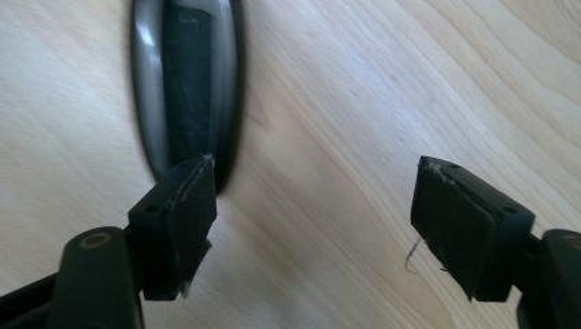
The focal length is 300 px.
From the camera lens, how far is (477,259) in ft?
0.230

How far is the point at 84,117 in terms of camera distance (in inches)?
4.85

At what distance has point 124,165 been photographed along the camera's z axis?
0.418 feet

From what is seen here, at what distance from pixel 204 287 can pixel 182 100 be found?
0.084 metres

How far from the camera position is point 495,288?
2.75 inches

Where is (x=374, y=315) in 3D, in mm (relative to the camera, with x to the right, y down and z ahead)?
(43, 75, 148)

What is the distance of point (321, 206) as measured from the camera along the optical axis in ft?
0.453

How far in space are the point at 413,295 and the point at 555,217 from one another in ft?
0.280

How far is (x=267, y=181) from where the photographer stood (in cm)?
13.4

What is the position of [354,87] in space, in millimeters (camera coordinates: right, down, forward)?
(29, -35, 132)

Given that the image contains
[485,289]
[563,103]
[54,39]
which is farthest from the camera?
[563,103]

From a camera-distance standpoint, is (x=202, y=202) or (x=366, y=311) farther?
(x=366, y=311)

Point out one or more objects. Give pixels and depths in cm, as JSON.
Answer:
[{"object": "fob", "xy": [185, 88], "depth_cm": 11.6}]

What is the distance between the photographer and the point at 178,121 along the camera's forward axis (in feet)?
0.387

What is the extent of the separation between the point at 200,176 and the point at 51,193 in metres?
0.086

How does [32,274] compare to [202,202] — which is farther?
[32,274]

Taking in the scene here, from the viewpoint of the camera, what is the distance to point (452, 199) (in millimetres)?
79

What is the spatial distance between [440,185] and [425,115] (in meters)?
0.065
